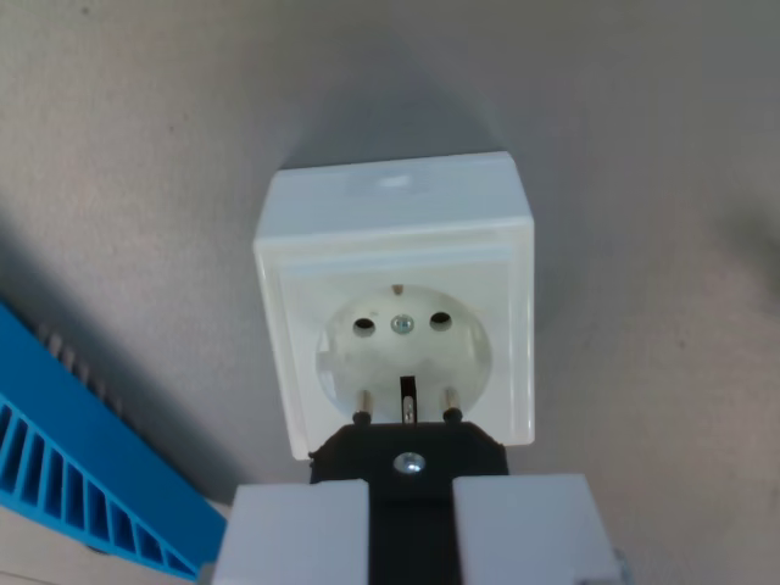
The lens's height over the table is 19.3 cm.
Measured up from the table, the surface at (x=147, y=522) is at 3.3 cm.
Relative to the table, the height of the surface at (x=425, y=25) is 0.0 cm.
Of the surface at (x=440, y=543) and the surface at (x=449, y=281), the surface at (x=449, y=281) is lower.
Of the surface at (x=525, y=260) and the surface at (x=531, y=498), the surface at (x=525, y=260) is lower.
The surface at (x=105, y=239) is 0.0 cm above the table.
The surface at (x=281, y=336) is 5.0 cm above the table.
